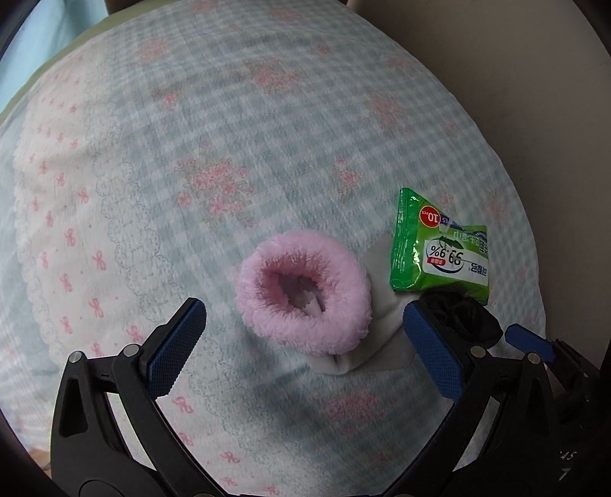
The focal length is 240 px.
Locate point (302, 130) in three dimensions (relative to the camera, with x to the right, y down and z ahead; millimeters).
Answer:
(-3, -81, 173)

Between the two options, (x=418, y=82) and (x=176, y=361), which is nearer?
(x=176, y=361)

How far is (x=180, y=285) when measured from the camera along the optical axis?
0.445 feet

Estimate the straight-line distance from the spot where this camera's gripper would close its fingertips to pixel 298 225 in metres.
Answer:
0.05

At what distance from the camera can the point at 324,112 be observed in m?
0.18

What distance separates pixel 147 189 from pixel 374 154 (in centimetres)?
18.0

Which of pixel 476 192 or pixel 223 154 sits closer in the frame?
pixel 223 154

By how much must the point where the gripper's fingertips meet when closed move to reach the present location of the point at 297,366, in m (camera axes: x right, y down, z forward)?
(-0.005, 0.055, 0.010)

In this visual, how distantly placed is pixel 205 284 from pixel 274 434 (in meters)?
0.12

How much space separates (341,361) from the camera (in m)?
0.13

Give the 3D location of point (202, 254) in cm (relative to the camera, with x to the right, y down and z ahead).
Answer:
(-6.7, 1.3, 14.2)

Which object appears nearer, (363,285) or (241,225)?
(363,285)

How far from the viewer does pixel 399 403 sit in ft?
0.49

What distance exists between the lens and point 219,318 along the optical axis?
5.40 inches

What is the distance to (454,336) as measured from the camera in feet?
0.24

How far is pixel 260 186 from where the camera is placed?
15.7 cm

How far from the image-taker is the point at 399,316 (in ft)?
0.50

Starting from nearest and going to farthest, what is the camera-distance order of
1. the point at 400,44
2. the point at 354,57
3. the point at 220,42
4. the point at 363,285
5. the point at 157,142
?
the point at 363,285, the point at 157,142, the point at 220,42, the point at 354,57, the point at 400,44

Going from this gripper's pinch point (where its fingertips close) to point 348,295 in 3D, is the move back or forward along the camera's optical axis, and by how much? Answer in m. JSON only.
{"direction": "back", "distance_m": 0.026}

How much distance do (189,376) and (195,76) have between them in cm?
24.6

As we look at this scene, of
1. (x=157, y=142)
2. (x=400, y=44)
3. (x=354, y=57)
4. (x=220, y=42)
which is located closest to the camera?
(x=157, y=142)

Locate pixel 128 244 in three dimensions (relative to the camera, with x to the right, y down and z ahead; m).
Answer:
(-0.125, 0.007, 0.131)

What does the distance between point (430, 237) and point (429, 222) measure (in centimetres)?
1.1

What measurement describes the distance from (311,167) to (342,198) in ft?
0.10

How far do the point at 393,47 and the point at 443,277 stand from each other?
299 millimetres

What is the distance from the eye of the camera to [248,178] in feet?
0.51

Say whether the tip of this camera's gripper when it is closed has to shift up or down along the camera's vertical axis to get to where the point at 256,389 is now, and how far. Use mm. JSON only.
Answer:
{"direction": "down", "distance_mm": 71}
